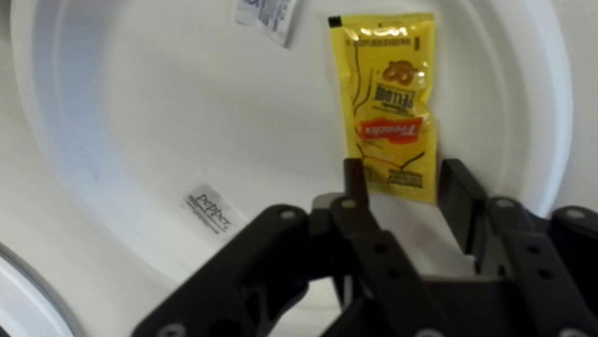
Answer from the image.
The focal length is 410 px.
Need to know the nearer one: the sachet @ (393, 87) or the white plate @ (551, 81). the white plate
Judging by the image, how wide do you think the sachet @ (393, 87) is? roughly 3.4 centimetres
